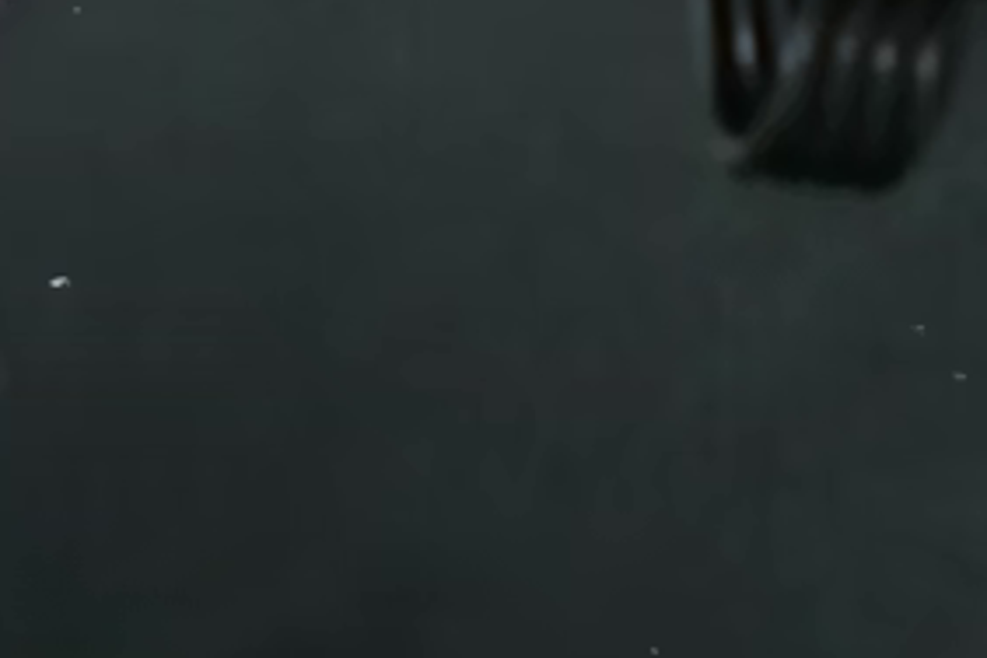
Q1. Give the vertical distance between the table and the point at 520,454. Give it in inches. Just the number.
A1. 0.0

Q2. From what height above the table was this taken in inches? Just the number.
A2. 11.4

